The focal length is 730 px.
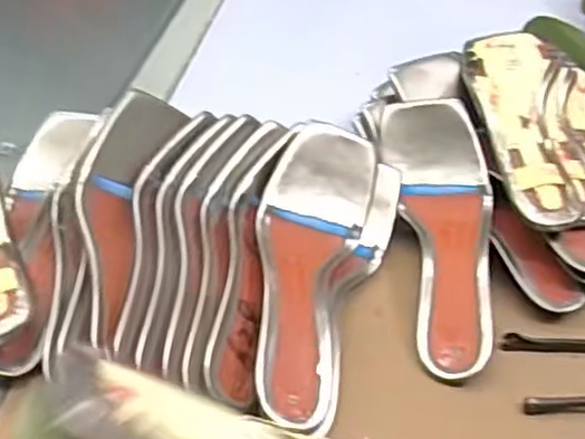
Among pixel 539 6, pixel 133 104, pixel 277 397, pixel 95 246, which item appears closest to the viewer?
pixel 277 397

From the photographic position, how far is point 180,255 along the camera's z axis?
46.6 cm

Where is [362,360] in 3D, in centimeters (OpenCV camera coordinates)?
(4.5, 9.0, 46.5)

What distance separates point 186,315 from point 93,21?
923mm

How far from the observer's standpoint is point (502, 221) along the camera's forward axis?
0.524m

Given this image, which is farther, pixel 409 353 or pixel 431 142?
pixel 431 142

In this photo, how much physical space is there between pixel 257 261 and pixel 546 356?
20.0 centimetres

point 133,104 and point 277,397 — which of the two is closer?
point 277,397

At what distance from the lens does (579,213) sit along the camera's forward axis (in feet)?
1.629

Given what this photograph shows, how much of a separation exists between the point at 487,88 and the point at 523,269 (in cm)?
14.8

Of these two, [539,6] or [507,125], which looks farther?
[539,6]

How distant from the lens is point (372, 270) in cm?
52.1

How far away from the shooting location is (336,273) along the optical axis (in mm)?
495

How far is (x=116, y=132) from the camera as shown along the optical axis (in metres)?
0.510

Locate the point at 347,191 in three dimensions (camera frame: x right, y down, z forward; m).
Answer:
(0.040, -0.020, 0.530)

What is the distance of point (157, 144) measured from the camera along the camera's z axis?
0.522 m

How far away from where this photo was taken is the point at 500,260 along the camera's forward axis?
51.0 centimetres

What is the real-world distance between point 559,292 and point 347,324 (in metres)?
0.151

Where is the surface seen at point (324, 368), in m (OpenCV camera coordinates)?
(0.019, 0.090, 0.441)

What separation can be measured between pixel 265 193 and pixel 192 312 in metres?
0.105

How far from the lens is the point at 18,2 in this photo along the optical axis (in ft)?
4.336

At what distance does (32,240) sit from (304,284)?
0.187 meters

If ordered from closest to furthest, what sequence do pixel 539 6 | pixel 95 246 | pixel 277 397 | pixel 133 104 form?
1. pixel 277 397
2. pixel 95 246
3. pixel 133 104
4. pixel 539 6
